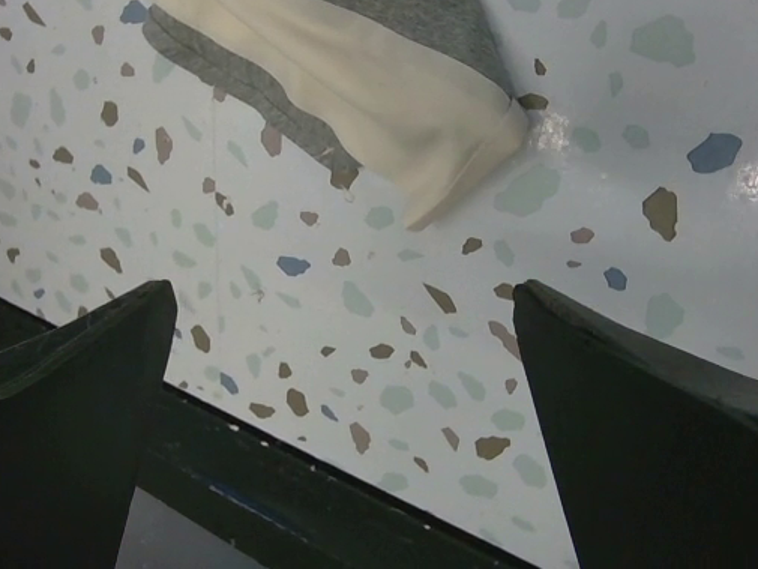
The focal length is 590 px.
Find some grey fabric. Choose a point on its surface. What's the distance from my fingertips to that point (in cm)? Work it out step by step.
Where the fingertips would meet: at (341, 289), depth ≈ 14.9 cm
Grey fabric: at (186, 47), depth ≈ 26.0 cm
Forward = object depth - fingertip depth = 26.0 - 14.9 = 11.1 cm
Right of the fingertips ≈ -6.9 cm
Down from the fingertips ≈ -9.3 cm
Total distance = sqrt(forward^2 + right^2 + down^2) = sqrt(11.1^2 + (-6.9)^2 + (-9.3)^2) = 16.0 cm
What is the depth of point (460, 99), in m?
0.203
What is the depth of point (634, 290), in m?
0.220
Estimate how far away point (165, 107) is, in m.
0.299
